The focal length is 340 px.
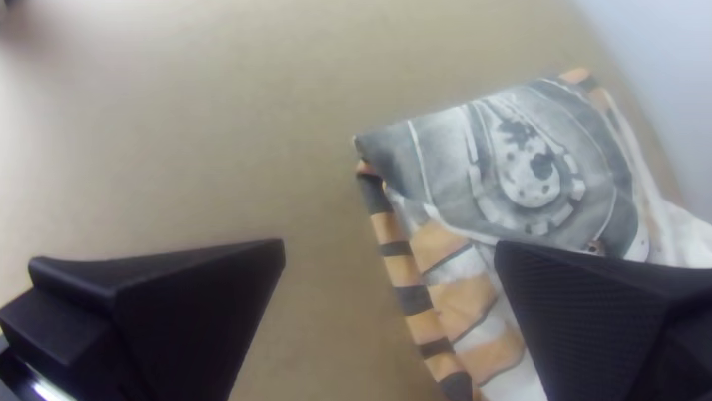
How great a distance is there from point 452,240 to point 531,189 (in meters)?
0.045

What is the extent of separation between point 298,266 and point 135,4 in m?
0.224

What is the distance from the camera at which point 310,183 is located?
18.0 cm

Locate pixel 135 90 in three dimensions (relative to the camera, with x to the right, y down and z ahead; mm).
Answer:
(-137, -62, 170)

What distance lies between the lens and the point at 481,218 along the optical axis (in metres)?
0.131

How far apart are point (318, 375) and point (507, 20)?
1.064ft

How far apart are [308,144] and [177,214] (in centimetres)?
8.1

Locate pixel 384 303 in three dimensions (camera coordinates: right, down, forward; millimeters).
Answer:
(14, 53, 169)

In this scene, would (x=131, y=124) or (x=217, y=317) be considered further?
(x=131, y=124)

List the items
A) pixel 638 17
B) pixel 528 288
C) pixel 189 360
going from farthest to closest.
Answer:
pixel 638 17 > pixel 528 288 > pixel 189 360

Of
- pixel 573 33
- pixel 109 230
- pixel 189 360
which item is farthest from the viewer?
pixel 573 33

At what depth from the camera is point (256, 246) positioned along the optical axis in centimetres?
9.3

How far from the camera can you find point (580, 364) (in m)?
0.058

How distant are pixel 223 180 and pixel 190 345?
0.388 feet

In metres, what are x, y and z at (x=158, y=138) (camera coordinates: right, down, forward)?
(-0.111, -0.031, 0.166)

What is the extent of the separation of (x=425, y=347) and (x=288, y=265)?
0.081m

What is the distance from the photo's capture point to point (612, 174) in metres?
0.139

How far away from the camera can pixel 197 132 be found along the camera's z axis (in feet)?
0.567

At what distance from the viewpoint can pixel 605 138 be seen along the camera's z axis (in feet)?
0.478

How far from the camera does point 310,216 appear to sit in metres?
0.175

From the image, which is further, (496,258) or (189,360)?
(496,258)

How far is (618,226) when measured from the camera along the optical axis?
13.0 centimetres

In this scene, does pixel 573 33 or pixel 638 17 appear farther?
pixel 638 17
